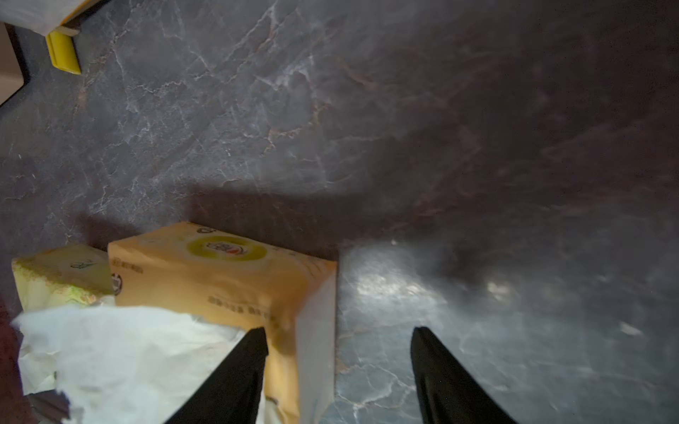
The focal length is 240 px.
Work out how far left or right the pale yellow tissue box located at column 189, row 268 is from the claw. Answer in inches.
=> left by 2.8
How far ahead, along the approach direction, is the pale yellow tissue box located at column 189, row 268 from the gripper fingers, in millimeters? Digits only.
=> 27
